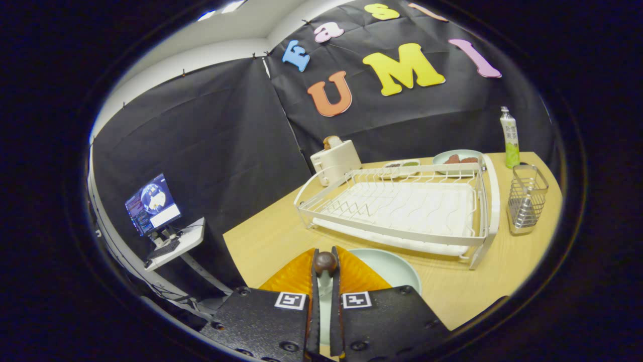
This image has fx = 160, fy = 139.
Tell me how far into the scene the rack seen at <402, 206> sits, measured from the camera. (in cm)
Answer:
34.9
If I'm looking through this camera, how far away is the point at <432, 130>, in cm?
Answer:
60.3
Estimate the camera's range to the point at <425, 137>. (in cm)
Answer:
63.9
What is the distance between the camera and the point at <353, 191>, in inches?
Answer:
21.2
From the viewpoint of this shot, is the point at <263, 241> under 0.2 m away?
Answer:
Nope.
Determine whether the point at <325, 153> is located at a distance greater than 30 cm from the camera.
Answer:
Yep.
